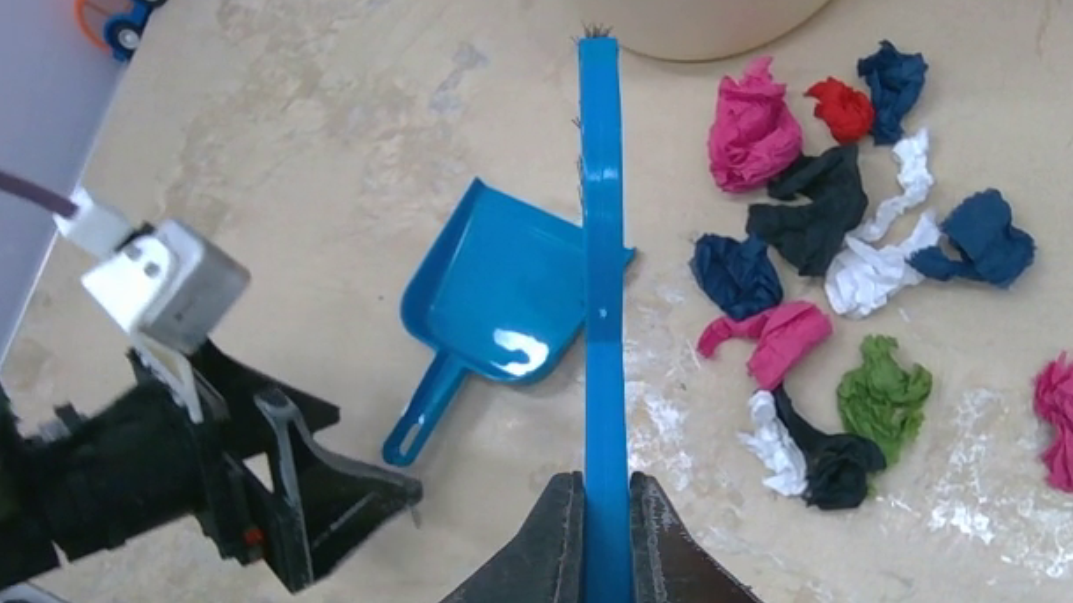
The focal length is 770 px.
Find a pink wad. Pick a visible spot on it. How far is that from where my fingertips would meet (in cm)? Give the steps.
Where the fingertips would meet: pixel (605, 534), depth ≈ 14.8 cm
Pink wad: pixel (753, 143), depth ≈ 43.4 cm
Forward = object depth - fingertip depth = 43.4 - 14.8 = 28.6 cm
Right of the fingertips ≈ 8.0 cm
Down from the fingertips ≈ -17.2 cm
Total distance = √(forward² + right² + down²) = √(28.6² + 8.0² + (-17.2)²) = 34.3 cm
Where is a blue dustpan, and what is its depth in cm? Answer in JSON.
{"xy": [495, 292], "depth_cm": 47.6}
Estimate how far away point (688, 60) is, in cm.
47.4
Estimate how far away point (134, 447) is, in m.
0.32
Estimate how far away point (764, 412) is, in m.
0.39
